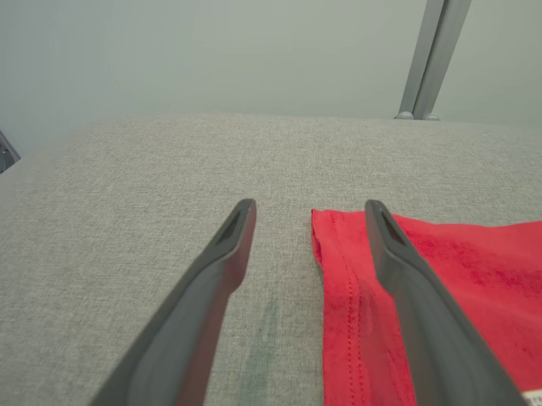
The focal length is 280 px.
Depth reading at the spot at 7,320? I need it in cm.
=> 16.1 centimetres.
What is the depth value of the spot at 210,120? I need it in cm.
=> 32.4 centimetres.
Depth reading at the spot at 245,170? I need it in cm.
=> 23.8 centimetres.
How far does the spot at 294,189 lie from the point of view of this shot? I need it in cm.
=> 21.5 centimetres.
